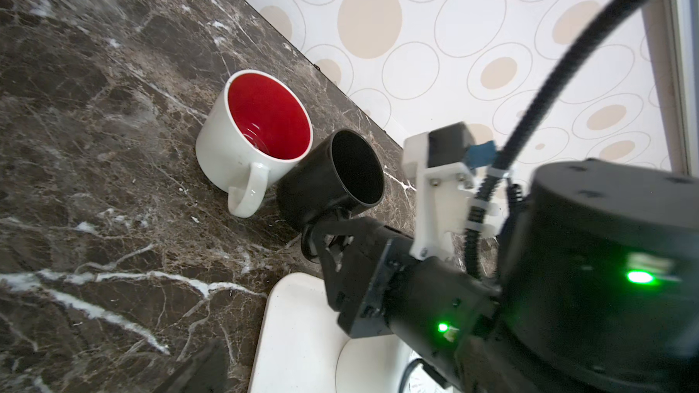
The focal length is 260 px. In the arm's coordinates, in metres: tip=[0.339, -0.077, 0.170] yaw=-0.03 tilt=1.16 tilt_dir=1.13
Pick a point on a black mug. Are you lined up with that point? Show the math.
Black mug: at (328, 180)
Going straight down, the gripper lands at: (197, 365)
Error right in the image ≈ 0.048 m
Error up in the image ≈ 0.134 m
Image right, in the arm's axes = (cos(yaw), sin(yaw)) = (cos(-0.03), sin(-0.03)) = (1.000, -0.030)
Image up, in the arm's axes = (-sin(yaw), cos(yaw)) = (0.030, 1.000)
Move = error right · image right + error up · image up = 0.048 · (1.000, -0.030) + 0.134 · (0.030, 1.000) = (0.052, 0.133) m
Goal = tip + move = (0.339, -0.077) + (0.052, 0.133) = (0.391, 0.056) m
Distance to move = √(0.052² + 0.133²) = 0.143 m
Lined up (within 0.02 m)? 0.143 ≥ 0.02, so no
